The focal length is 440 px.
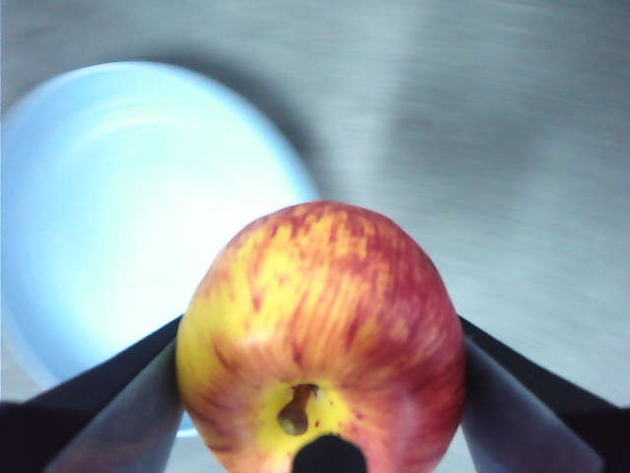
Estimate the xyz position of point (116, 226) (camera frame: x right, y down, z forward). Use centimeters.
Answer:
(-12.2, -0.5, 26.3)

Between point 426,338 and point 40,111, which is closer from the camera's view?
point 426,338

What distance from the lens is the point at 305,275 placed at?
3.41 inches

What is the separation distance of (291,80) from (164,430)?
0.182 m

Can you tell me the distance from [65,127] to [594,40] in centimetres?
27.7

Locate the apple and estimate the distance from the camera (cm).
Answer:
(320, 340), 8.4 cm

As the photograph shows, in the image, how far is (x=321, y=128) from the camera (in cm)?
23.4

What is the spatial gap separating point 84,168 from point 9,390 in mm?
165

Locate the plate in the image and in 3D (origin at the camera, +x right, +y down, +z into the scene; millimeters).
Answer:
[139,207], at (-106, -16, 257)

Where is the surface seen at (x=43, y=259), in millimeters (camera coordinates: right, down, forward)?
(-172, 15, 276)

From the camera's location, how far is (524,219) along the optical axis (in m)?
0.221

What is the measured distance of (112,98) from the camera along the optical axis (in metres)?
0.245

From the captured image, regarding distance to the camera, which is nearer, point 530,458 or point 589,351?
point 530,458

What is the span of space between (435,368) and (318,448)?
1.40 inches

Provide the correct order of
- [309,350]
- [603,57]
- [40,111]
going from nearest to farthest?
[309,350]
[603,57]
[40,111]

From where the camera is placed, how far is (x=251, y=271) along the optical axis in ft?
0.294

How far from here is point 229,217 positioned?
0.809 feet

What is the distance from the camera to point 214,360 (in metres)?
0.089

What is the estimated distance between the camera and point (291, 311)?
84 mm
